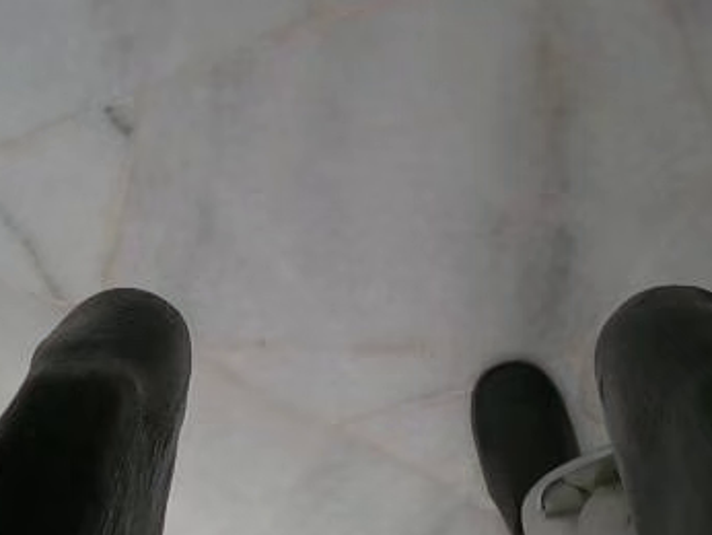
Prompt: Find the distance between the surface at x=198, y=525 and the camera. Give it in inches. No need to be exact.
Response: 25

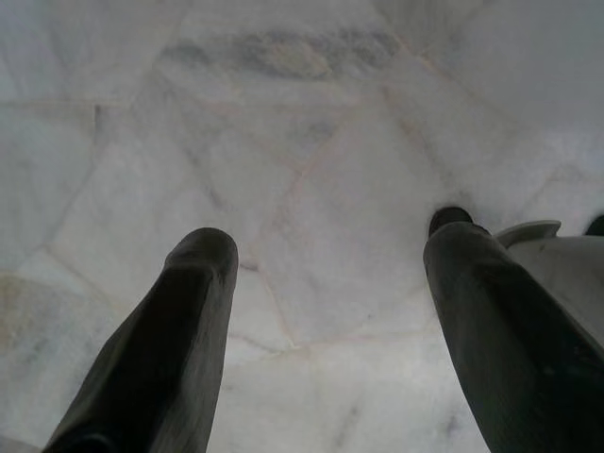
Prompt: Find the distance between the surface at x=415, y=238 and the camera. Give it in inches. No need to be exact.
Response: 23

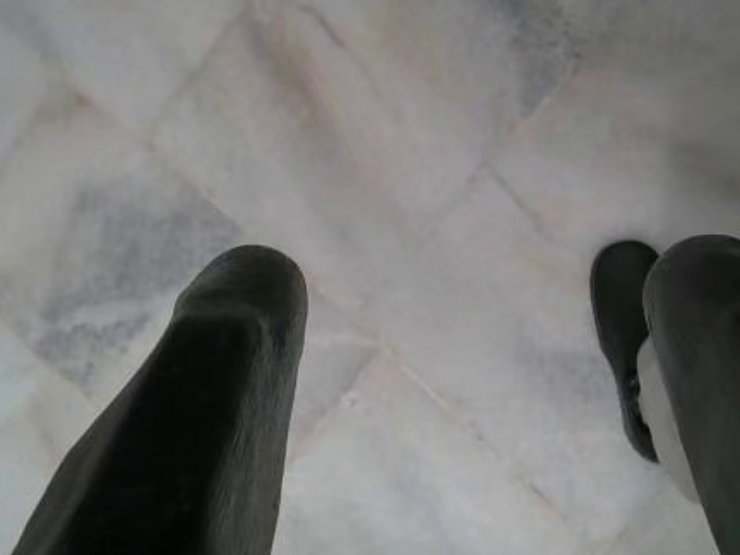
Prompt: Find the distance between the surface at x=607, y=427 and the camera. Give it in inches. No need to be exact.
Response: 24

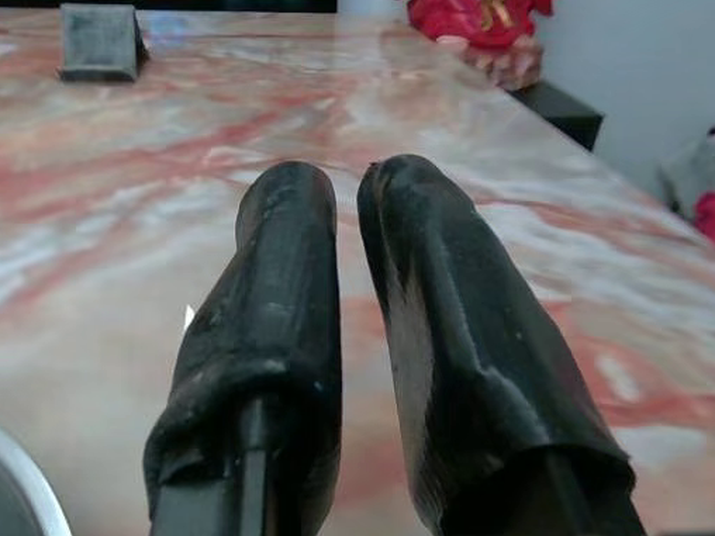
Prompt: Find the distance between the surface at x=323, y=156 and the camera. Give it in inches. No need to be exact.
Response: 14

